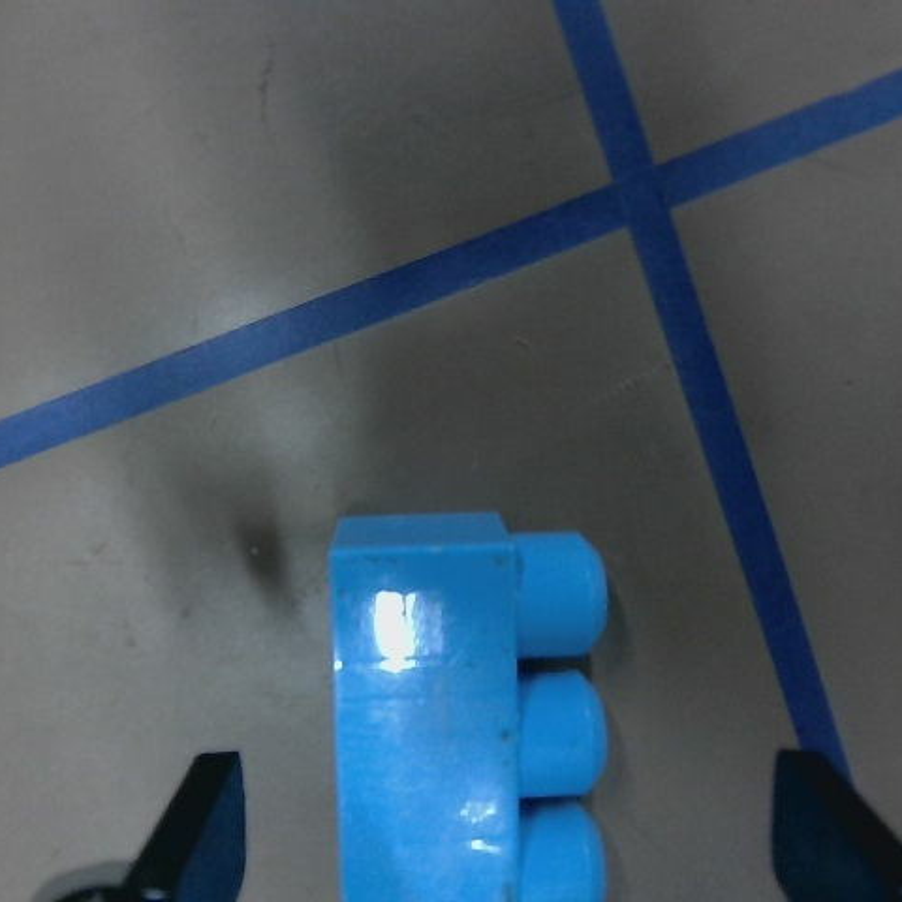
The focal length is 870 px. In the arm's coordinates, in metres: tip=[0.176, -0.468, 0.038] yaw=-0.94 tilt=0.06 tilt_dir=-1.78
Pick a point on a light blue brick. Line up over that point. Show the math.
Light blue brick: pixel (425, 733)
Going straight down, the gripper lands at: (505, 729)
Error right in the image: about -0.016 m
Error up in the image: about 0.000 m
Image right, in the arm's axes = (cos(yaw), sin(yaw)) = (cos(-0.94), sin(-0.94)) = (0.590, -0.808)
Image up, in the arm's axes = (-sin(yaw), cos(yaw)) = (0.808, 0.590)
Move = error right * image right + error up * image up = -0.016 * (0.590, -0.808) + 0.000 * (0.808, 0.590) = (-0.009, 0.013) m
Target = tip + move = (0.176, -0.468) + (-0.009, 0.013) = (0.167, -0.455) m
Length of the move = sqrt((-0.009)^2 + 0.013^2) = 0.016 m
Lined up already (within 0.02 m)? 0.016 < 0.02, so yes
